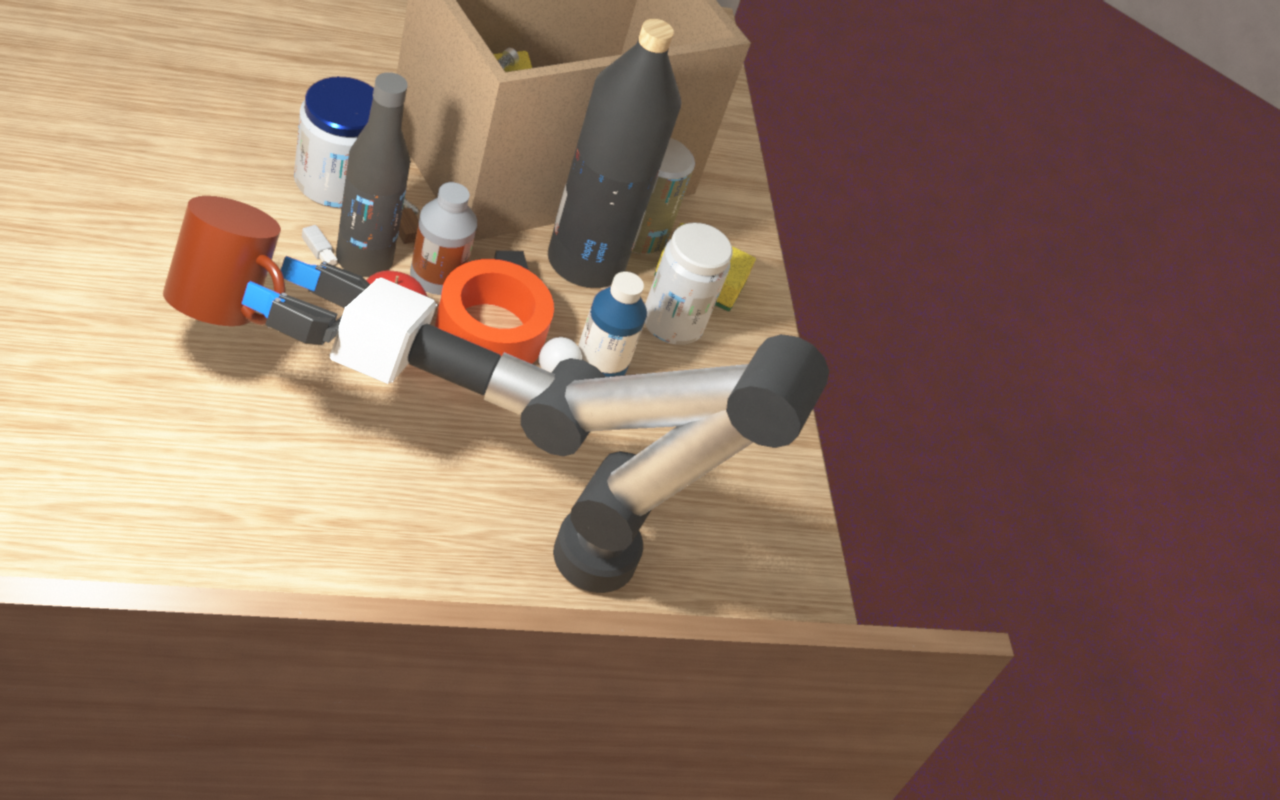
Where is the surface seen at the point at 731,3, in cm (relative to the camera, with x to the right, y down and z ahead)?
(12.3, -53.4, 203.9)

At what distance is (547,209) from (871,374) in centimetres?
104.4

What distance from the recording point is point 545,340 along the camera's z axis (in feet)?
5.082

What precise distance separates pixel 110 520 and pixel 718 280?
625 mm

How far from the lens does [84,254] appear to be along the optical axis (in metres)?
1.486

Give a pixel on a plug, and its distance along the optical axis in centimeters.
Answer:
(318, 244), 155.2 centimeters

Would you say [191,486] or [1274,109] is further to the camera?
[1274,109]

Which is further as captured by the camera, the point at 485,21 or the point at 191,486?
the point at 485,21

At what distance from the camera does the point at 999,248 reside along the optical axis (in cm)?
285.8

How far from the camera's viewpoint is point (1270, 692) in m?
2.329

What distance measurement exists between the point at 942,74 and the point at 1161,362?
809mm

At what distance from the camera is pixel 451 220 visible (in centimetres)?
150.2

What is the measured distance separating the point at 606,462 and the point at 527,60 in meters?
0.549

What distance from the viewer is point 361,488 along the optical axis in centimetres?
139.1

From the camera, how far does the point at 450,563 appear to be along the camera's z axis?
4.471ft

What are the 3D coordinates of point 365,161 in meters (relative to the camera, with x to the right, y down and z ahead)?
(-0.263, -0.228, 1.449)

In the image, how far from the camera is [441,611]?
1.059 meters

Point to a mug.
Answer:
[222,261]

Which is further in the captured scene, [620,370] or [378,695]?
[620,370]
